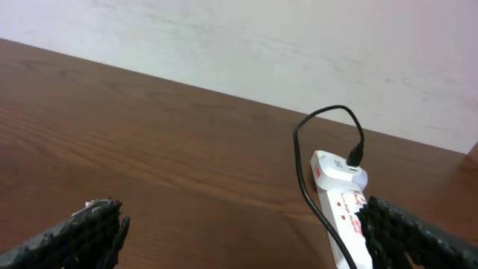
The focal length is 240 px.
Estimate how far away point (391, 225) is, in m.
0.079
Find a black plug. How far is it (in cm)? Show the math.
Location: (355, 155)
Endpoints: (351, 166), (362, 143)
Size in the image = sqrt((362 - 351)^2 + (166 - 143)^2) = 25 px
Physical size ≈ 3.5 cm
Depth = focal length * physical size / size in the image = 240 * 3.5 / 25 = 33.6 cm
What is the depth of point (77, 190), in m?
0.281
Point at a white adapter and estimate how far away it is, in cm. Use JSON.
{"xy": [340, 179], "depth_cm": 32.5}
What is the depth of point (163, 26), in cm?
56.1
